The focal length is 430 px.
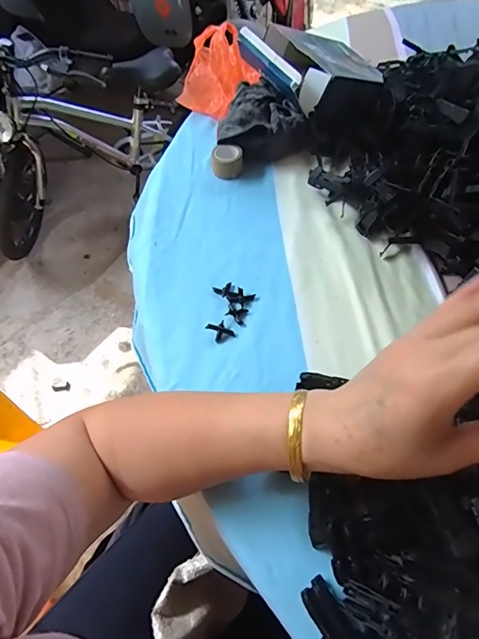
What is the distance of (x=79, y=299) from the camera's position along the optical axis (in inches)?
61.43

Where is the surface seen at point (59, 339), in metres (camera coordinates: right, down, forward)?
(-0.603, 0.067, 1.451)

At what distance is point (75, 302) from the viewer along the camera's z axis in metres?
1.57

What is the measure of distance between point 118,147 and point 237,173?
1218 millimetres

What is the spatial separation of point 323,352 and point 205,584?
33.5 centimetres

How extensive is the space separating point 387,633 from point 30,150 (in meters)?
1.54

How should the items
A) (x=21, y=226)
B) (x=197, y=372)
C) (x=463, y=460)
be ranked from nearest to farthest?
(x=463, y=460), (x=197, y=372), (x=21, y=226)

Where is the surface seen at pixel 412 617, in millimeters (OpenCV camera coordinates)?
(104, 180, 261)

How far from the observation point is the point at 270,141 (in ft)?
1.72

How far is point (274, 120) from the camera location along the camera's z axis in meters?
0.51

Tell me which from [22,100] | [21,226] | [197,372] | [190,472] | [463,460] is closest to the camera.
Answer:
[463,460]

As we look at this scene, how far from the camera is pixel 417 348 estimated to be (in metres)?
0.22

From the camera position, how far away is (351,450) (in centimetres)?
23.2

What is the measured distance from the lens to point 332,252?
1.493ft

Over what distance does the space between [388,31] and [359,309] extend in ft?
1.99

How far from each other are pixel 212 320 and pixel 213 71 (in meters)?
0.41

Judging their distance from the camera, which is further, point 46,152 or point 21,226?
point 46,152

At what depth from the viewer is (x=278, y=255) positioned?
458 millimetres

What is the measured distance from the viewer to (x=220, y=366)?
39.1cm

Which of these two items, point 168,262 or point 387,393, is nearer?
point 387,393

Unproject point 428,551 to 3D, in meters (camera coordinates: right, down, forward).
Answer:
(0.113, 0.139, 0.260)

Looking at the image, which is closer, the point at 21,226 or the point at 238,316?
the point at 238,316

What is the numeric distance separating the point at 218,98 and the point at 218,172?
153 mm
